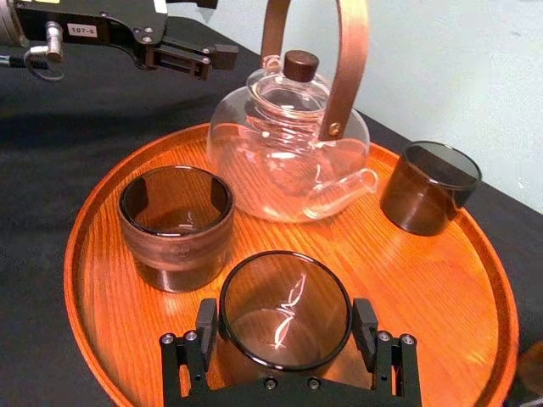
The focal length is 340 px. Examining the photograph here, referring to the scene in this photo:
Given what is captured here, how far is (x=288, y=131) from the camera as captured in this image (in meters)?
0.244

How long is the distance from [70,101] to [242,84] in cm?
22.9

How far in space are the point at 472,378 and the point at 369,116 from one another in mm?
361

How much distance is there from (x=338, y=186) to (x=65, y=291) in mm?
190

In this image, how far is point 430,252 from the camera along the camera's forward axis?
0.925 feet

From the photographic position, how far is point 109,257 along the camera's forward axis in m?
0.238

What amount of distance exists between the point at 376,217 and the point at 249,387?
0.724 feet

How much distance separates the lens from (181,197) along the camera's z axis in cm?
24.8

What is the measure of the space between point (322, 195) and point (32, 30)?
0.234 meters

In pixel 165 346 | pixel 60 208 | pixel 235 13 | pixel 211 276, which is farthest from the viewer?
pixel 235 13

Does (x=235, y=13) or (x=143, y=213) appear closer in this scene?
(x=143, y=213)

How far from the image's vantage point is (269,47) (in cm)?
29.0

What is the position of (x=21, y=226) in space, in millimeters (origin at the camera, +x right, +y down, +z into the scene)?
(-193, 14, 253)

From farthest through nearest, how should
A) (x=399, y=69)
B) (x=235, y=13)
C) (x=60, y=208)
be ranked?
(x=235, y=13), (x=399, y=69), (x=60, y=208)

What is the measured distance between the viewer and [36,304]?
0.686 feet

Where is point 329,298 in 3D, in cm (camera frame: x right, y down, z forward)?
(3.1, 4.9, 18.3)

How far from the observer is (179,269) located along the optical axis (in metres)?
0.201

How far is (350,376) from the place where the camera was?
196 millimetres

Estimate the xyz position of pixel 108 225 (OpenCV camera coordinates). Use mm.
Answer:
(-129, 13, 259)

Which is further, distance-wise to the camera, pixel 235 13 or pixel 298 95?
pixel 235 13

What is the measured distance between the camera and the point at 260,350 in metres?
0.185

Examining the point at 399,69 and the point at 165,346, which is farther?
the point at 399,69

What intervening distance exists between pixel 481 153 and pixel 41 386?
0.445 meters
